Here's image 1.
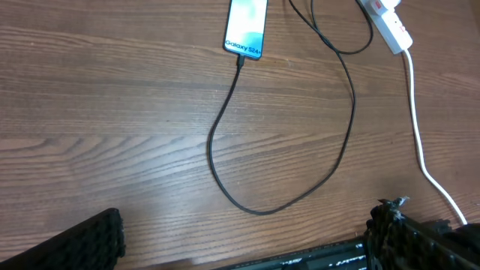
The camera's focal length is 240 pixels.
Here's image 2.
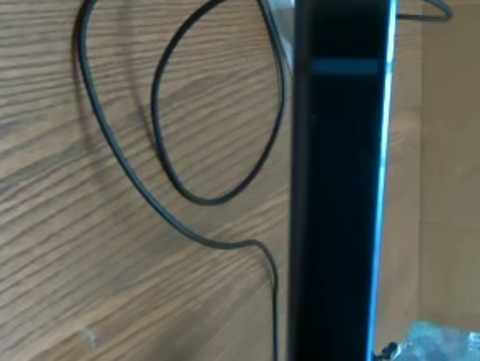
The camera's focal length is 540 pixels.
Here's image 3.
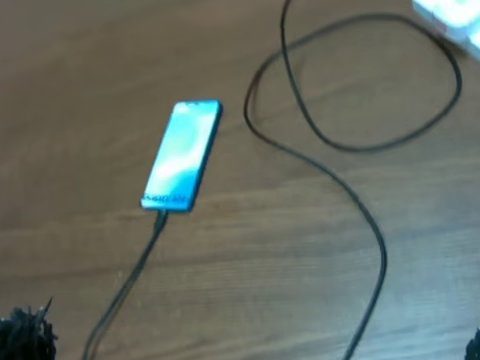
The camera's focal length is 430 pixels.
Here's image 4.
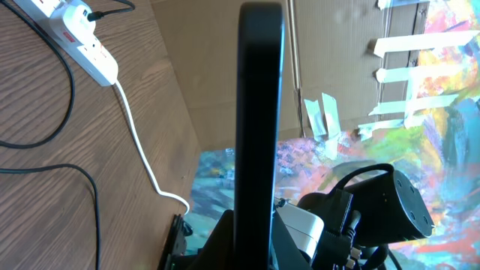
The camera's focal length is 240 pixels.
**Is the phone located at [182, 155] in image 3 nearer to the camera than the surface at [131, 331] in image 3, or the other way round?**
The surface at [131, 331] in image 3 sits closer.

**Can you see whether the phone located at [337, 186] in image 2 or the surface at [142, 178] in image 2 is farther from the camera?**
Looks like the surface at [142, 178] in image 2.

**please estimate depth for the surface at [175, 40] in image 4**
Maybe 82.4 cm.

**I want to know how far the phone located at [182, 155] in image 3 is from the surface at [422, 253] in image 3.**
My estimate is 31.0 cm.

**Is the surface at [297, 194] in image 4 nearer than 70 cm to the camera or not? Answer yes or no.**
No

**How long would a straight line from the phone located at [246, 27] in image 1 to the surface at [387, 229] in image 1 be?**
~45.2 cm

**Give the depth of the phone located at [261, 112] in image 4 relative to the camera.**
Its depth is about 5.3 cm.

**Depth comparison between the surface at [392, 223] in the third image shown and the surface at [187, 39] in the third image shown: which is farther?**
The farther one is the surface at [187, 39] in the third image shown.

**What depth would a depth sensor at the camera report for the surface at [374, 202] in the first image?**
Looks like 49.4 cm.

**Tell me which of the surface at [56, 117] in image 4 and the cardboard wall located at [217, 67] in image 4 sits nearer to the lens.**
The surface at [56, 117] in image 4.

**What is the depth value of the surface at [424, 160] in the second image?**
Looks like 93.2 cm.

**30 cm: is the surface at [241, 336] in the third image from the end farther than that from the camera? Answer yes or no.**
Yes

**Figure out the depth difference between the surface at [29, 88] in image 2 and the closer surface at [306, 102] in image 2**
23.9 cm.

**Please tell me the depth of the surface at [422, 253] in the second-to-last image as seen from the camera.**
Estimated at 38.7 cm.

